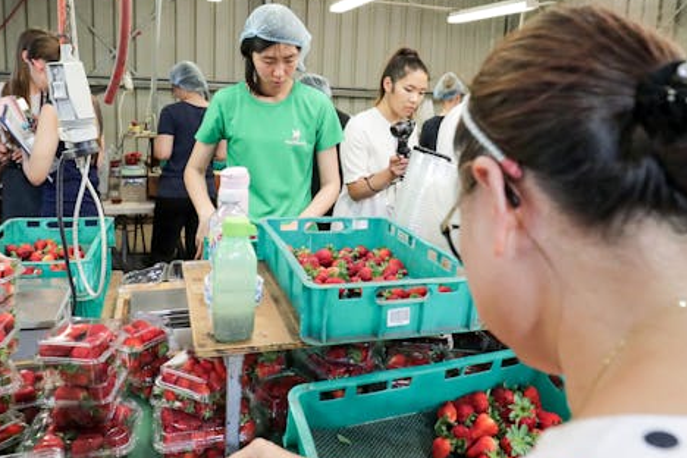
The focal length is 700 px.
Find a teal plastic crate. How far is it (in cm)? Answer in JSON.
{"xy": [361, 297], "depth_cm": 117.0}
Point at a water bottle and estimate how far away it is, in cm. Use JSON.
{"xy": [234, 282], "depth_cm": 110.6}
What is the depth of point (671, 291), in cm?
66.3
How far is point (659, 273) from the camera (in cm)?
66.6
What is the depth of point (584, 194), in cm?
65.8
